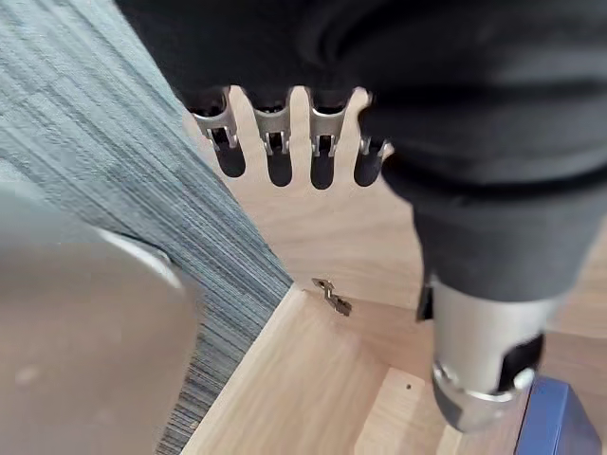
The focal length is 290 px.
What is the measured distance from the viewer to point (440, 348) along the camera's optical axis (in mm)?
120

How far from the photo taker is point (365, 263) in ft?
1.382

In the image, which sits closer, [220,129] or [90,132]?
[220,129]

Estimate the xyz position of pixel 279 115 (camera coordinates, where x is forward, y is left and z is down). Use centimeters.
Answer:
(12.3, 1.4, -5.1)

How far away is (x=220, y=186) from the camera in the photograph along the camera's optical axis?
0.629m

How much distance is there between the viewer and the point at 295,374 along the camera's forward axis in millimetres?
622

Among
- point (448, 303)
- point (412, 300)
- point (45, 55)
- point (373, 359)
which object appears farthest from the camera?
point (373, 359)

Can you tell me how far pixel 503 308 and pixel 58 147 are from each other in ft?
2.099

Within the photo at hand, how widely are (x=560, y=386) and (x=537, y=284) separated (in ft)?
1.380

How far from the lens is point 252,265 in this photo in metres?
0.658

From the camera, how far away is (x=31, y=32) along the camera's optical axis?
1.516 feet

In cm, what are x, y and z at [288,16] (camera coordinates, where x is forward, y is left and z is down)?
(5.0, 0.4, -3.8)

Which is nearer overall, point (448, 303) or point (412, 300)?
point (448, 303)

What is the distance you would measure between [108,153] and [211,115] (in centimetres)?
52.6

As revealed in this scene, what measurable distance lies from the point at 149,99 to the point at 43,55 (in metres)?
0.162

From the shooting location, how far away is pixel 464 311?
0.087 m

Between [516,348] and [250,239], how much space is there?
1.973 feet

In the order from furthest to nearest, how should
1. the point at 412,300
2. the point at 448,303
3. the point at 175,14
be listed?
the point at 412,300
the point at 448,303
the point at 175,14

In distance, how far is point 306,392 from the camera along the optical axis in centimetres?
63.1

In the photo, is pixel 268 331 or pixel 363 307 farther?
pixel 268 331

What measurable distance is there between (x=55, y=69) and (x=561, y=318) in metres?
0.781

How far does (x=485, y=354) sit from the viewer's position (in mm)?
102

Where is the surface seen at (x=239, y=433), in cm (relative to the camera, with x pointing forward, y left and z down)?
(55.0, 13.9, 37.9)
